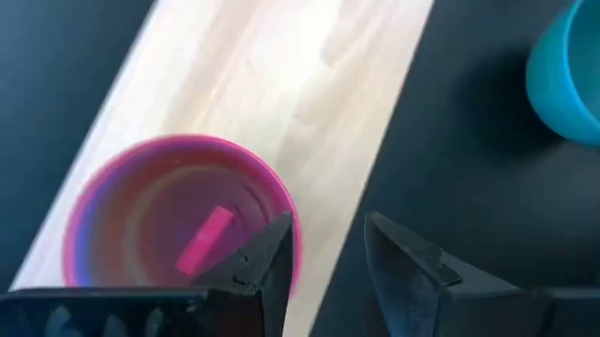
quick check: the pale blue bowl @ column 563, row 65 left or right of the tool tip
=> right
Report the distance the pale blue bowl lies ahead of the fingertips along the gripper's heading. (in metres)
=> 0.16
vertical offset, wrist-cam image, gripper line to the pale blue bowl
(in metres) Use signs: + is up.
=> +0.05
